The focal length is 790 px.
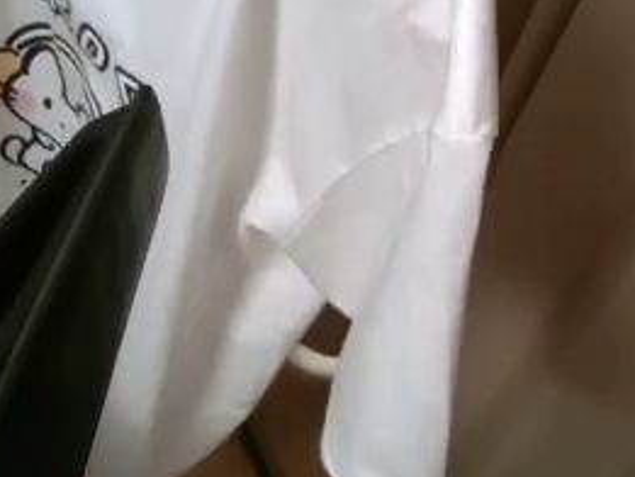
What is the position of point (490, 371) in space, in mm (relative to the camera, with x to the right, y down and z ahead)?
(225, 170, 1014)

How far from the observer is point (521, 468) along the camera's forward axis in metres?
0.99

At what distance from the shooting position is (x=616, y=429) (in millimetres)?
838

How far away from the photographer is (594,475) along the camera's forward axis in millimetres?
897

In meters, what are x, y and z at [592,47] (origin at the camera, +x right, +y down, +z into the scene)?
(0.261, -0.181, 0.709)

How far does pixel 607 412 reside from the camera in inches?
33.13

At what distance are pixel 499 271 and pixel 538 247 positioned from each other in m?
0.09

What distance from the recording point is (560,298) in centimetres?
85.6

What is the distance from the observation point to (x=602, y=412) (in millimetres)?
848

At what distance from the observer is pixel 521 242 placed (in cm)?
88.7

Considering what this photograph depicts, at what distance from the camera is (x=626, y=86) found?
68.8 cm

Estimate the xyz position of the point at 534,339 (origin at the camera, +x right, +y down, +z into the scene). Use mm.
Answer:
(255, 118, 914)

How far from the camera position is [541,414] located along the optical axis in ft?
3.08
